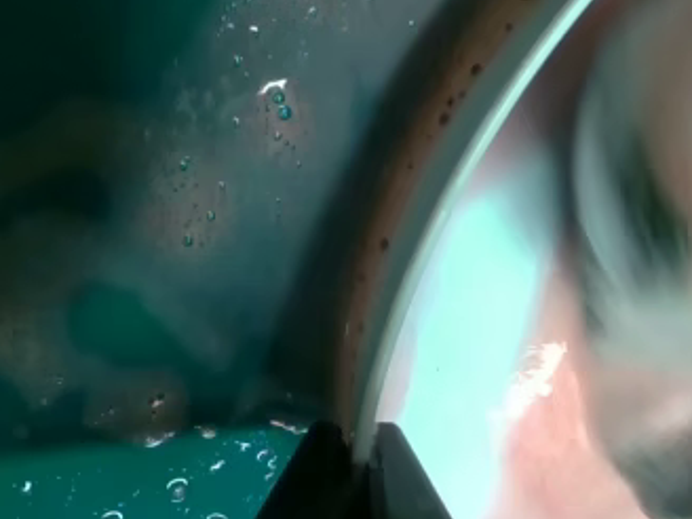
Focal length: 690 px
**Question:** how far away is the spot at pixel 43,104 from the camera in this shot
Report lengths in mm. Leave out the unit.
**Answer:** 75

**Question:** Answer this for the image: the spot at pixel 292,112 closer to the camera than the spot at pixel 598,321? (Y/N)
**Answer:** Y.

**Question:** 80 mm: is the spot at pixel 524,473 farther than that from the camera? (Y/N)
**Answer:** Y.

**Question:** Which is closest to the camera between the spot at pixel 682,176 and the spot at pixel 252,9?
**Answer:** spot at pixel 252,9

**Question:** What's the range from the camera to the spot at pixel 235,378 in mm? Leave out the unit.
**Answer:** 97

**Question:** If I drew a straight line from the spot at pixel 235,378 to the spot at pixel 43,104, how long would it be in mm? Leave out the unit.
**Answer:** 44

**Question:** From the spot at pixel 524,473, how far is the spot at pixel 682,176 in mm? Leave out the unit.
**Answer:** 57

